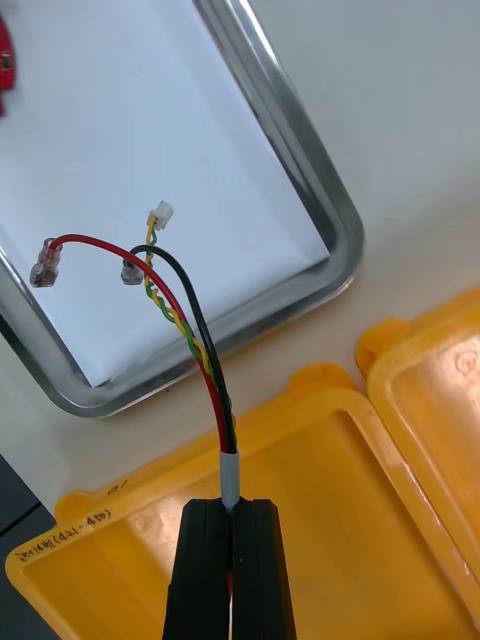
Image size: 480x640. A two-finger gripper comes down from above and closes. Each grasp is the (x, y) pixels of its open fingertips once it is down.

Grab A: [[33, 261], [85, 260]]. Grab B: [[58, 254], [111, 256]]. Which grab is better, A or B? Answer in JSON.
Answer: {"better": "A", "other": "finger_hits_object"}

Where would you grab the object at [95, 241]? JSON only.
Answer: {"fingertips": [[58, 211], [73, 303]]}

